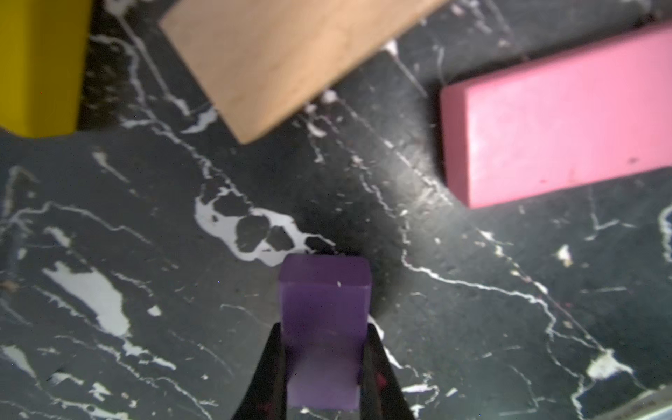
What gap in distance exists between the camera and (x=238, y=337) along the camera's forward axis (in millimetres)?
108

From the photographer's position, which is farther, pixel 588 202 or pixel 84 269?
pixel 84 269

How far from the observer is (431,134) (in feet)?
0.23

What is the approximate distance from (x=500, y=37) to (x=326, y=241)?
7.4cm

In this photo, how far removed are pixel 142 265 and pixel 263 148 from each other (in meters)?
0.07

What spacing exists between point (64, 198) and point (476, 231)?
148 millimetres

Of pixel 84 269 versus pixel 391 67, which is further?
pixel 84 269

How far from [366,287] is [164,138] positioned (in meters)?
0.08

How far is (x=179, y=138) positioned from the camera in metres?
0.07

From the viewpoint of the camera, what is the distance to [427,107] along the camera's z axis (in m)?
0.07

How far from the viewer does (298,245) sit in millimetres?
87

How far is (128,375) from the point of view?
4.86 inches

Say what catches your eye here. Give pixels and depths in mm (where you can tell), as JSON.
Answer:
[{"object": "purple block", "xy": [324, 312], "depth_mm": 75}, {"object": "yellow block", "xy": [40, 65]}, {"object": "tan block", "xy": [290, 58], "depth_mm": 52}, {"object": "pink block", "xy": [559, 120], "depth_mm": 53}, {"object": "black marble table", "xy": [145, 218], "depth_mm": 87}]

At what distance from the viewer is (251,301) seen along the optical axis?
9.9 centimetres

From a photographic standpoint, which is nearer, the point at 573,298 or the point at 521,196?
the point at 521,196

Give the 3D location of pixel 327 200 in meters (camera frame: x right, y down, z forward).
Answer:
(-0.001, -0.002, 0.080)

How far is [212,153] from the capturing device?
0.250ft

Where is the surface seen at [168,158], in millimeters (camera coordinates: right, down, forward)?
(-53, -15, 78)
